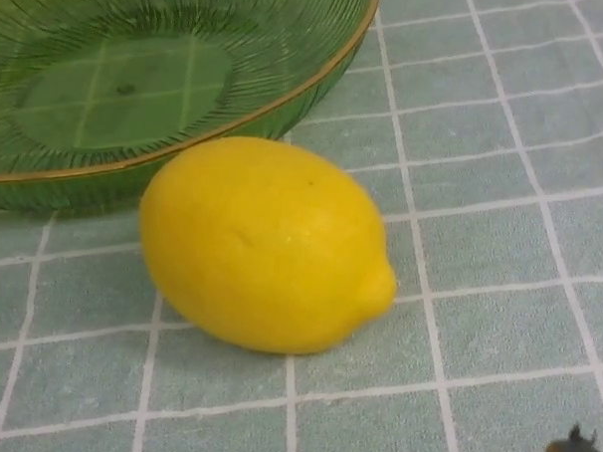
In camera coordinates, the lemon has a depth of 26.2 centimeters.
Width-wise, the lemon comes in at 7.6 centimeters.
